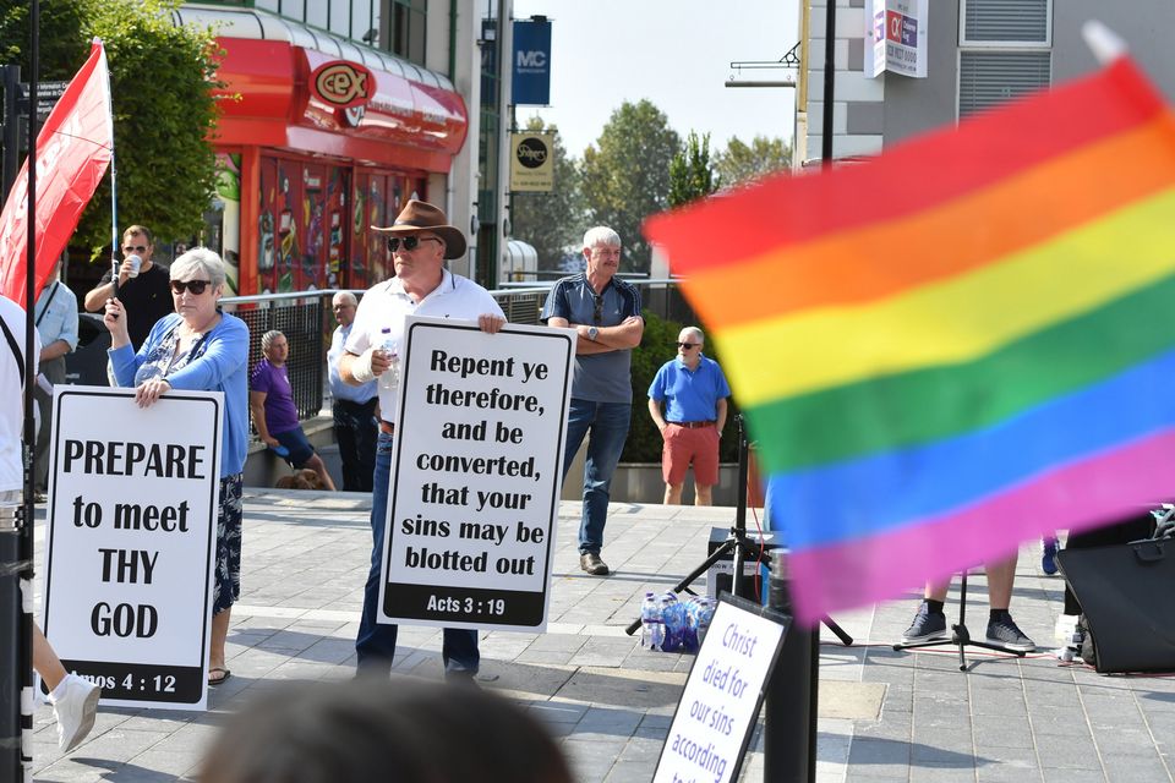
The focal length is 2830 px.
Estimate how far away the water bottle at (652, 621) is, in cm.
1319.3
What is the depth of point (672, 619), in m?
13.17
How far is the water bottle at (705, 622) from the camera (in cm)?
1316.7
